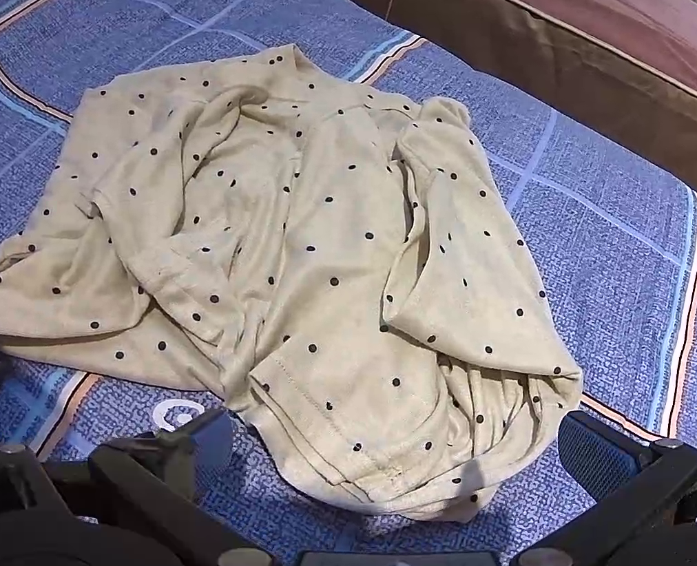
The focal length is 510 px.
> Which is the more distant of the point at (20, 50) and the point at (131, 295)? Answer in a sentence.
In this photo, of the point at (20, 50) and the point at (131, 295), the more distant one is the point at (20, 50).
> Which is nearer to us in this shot, the point at (135, 490) or the point at (246, 149)? Answer in a sentence.
The nearer to the camera, of the point at (135, 490) and the point at (246, 149), is the point at (135, 490).
> So how far away from us is the point at (21, 361) in this picture? Answer in a sentence.
The distance from the camera to the point at (21, 361) is 22.3 centimetres.
